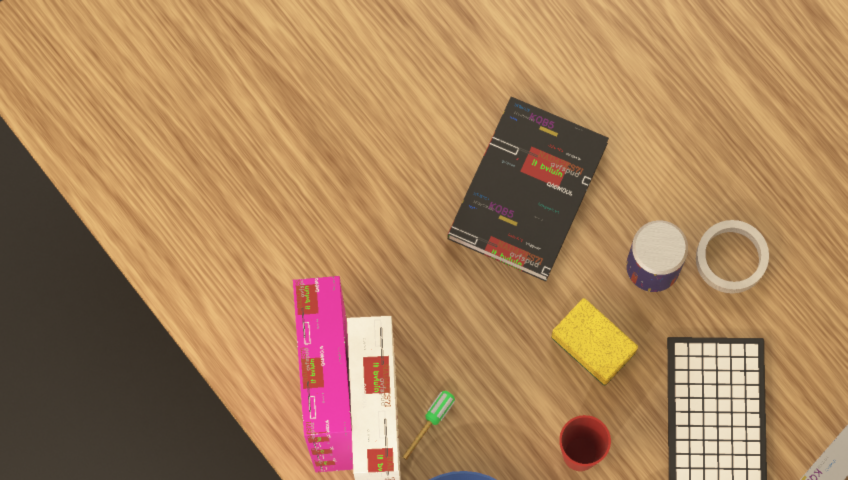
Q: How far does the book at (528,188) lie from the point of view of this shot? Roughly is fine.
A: The book at (528,188) sits about 3.3 meters away.
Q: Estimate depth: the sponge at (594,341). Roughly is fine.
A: The camera is 3.2 meters from the sponge at (594,341).
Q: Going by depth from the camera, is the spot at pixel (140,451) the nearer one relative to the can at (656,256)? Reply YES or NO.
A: NO
